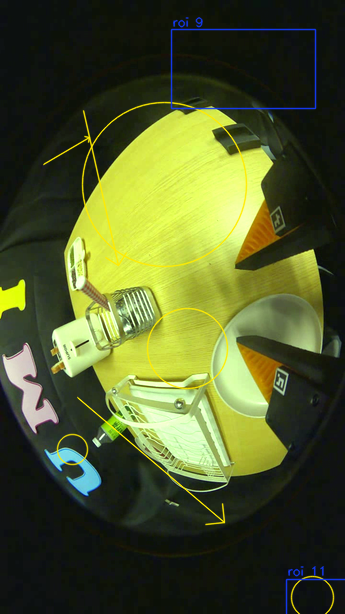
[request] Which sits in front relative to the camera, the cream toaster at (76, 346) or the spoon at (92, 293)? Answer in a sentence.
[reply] The spoon is closer to the camera.
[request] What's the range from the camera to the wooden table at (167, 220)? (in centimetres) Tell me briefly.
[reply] Looks like 19.5 cm.
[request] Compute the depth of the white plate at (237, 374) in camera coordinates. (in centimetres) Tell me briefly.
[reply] 18.3 cm from the camera.
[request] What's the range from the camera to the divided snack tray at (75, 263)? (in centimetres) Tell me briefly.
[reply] Roughly 33.5 cm from the viewpoint.
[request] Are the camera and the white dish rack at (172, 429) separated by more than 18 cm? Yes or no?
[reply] Yes
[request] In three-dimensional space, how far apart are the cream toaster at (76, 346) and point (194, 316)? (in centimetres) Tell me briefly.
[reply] 28.5 cm or so.
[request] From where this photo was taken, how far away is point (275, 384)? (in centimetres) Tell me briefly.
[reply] Close to 6.5 cm.
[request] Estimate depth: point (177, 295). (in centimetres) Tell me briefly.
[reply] Roughly 21.5 cm.
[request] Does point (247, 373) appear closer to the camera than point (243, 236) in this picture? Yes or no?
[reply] No
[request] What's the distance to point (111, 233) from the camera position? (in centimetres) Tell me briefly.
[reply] Close to 25.9 cm.
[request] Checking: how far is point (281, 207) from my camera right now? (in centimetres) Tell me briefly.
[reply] 5.3 cm, roughly.
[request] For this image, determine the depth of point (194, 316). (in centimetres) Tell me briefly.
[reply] Roughly 21.0 cm.
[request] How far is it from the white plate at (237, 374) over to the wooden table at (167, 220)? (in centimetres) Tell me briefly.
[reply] Just about 23.7 cm.
